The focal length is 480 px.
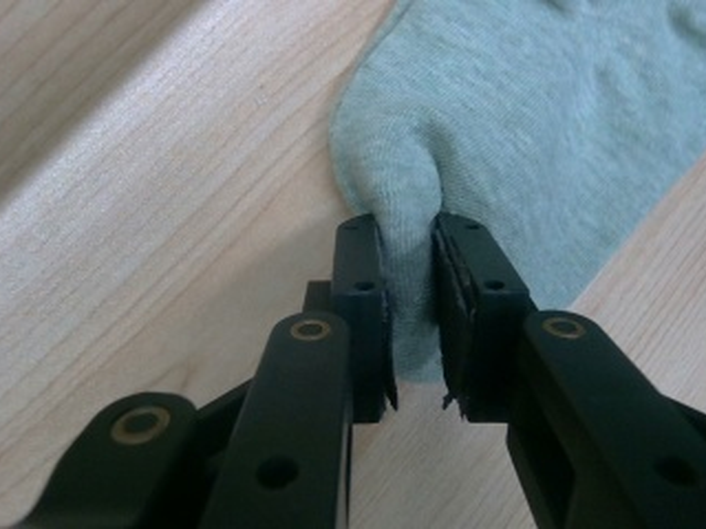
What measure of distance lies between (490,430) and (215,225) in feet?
0.269

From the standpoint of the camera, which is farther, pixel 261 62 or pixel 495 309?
pixel 261 62

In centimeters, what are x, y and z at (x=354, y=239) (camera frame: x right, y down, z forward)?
(0.0, -0.5, 9.2)

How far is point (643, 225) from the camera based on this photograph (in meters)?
0.126

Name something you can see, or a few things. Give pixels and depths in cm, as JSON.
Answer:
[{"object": "sock", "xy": [565, 111], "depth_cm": 10.5}]

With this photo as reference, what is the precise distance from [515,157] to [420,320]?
0.041 metres

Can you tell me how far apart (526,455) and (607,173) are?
2.81 inches

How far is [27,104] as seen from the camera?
9.8cm

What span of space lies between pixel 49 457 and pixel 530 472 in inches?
3.66

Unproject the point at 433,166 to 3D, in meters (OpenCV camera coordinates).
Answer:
(0.017, -0.021, 0.100)

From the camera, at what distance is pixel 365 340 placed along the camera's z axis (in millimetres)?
80

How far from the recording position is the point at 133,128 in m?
0.102

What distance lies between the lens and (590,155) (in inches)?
4.24

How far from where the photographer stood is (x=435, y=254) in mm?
96

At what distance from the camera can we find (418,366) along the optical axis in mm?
99

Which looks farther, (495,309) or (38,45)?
(38,45)

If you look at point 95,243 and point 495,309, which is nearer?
point 495,309

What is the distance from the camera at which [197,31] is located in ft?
0.342
